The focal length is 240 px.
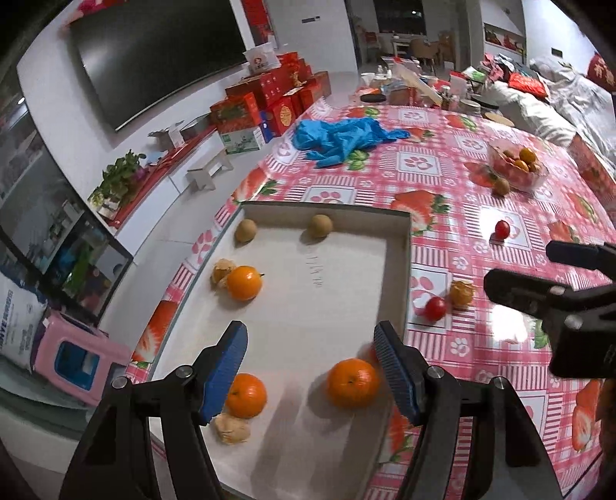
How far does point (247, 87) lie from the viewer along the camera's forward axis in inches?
58.54

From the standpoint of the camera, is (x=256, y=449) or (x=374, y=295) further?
(x=374, y=295)

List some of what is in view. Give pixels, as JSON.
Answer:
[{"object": "shallow white tray", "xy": [404, 269]}, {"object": "pink stool", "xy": [73, 362]}]

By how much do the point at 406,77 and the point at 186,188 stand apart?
151.9 cm

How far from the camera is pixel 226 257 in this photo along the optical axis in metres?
0.277

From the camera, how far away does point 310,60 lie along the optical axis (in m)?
3.172

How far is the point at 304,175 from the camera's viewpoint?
1.202ft

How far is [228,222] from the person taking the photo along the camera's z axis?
275mm

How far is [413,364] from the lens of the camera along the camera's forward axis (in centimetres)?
7.9

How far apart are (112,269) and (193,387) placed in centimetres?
146.6

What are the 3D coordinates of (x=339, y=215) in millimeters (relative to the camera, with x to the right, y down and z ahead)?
(33, -54, 262)

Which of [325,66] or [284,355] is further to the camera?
[325,66]

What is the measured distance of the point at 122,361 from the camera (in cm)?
81.2

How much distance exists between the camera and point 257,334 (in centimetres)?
21.7

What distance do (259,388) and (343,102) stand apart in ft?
9.067

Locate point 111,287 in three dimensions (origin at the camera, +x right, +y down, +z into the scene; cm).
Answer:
(-116.9, 14.2, 103.0)

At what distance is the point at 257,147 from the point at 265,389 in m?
1.879

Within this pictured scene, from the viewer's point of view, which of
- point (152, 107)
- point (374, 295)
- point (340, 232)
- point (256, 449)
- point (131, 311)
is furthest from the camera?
point (152, 107)
